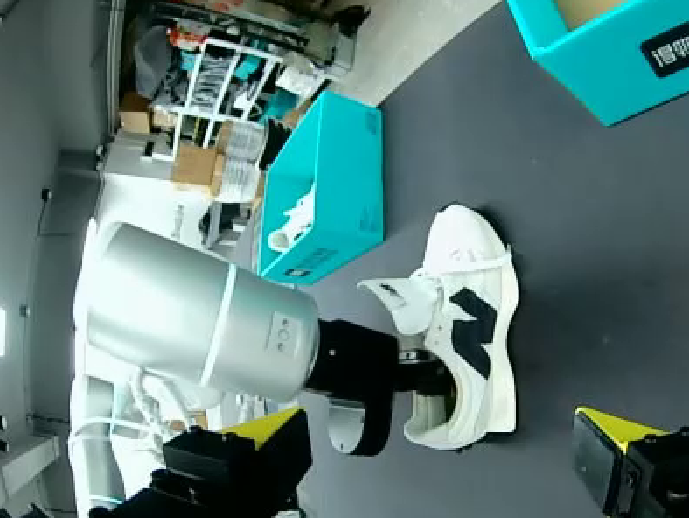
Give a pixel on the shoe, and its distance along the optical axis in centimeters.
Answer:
[462, 331], 36.6 centimeters

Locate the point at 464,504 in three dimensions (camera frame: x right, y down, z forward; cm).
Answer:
(14.4, 33.8, 40.1)

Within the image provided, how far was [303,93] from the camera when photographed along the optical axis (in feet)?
11.38

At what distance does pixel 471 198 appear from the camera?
47.2 centimetres

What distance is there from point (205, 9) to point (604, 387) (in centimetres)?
354.4

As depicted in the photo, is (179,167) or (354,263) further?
(179,167)

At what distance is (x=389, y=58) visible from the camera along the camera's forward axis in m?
2.48

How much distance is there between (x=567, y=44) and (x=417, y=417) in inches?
15.43

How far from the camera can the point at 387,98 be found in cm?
72.8

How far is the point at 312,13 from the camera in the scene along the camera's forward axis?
10.150 feet

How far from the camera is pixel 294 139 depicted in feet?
2.72

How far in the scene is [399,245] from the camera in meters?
0.61

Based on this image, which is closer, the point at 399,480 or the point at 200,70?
the point at 399,480

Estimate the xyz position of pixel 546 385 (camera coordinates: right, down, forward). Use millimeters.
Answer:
(208, 136, 328)

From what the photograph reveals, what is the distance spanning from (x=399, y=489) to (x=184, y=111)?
423.2 centimetres

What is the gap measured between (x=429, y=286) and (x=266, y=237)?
2.072 feet

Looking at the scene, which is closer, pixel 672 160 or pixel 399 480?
pixel 672 160

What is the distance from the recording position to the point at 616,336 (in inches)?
10.49
